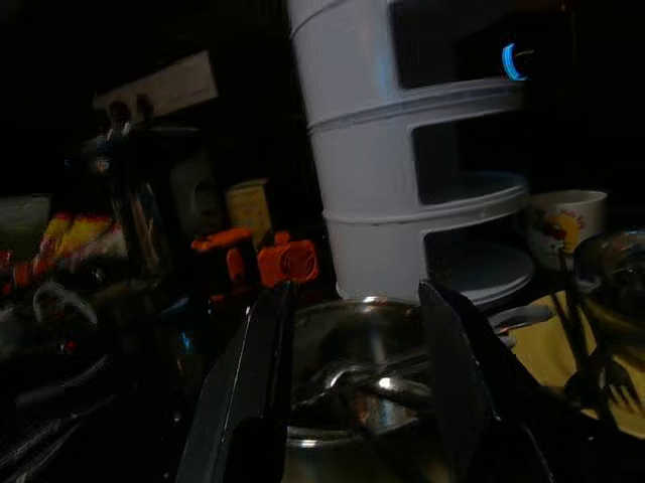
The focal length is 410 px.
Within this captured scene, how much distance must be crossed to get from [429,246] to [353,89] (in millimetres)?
165

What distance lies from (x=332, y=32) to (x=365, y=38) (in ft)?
0.12

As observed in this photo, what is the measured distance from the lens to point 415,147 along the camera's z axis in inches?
14.50

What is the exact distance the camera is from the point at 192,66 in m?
0.77

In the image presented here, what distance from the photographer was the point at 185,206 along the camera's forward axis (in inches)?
24.21

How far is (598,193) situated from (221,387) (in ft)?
1.72

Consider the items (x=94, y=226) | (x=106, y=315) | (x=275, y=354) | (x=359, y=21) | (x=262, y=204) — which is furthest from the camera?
(x=94, y=226)

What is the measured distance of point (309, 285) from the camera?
22.51 inches

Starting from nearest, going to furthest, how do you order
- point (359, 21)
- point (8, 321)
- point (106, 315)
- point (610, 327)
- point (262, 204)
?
point (610, 327) → point (359, 21) → point (8, 321) → point (106, 315) → point (262, 204)

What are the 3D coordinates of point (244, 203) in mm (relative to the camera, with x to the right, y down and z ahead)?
(-130, -47, 677)

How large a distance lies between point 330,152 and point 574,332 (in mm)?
271

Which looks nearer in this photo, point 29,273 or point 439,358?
point 439,358

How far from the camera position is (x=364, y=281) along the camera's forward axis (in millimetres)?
434

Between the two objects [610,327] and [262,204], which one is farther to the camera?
[262,204]

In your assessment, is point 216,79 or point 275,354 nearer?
point 275,354

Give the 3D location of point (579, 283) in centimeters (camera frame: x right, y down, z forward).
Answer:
(18.5, 3.7, 29.3)

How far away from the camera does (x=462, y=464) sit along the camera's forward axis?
0.07m

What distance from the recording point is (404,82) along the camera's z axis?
359 mm

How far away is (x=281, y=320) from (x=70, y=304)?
0.59 metres

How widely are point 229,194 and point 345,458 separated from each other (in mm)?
553

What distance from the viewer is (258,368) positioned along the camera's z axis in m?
0.07

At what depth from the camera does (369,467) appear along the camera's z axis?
0.17 meters

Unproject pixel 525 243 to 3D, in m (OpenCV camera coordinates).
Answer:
(0.253, 0.014, 0.510)
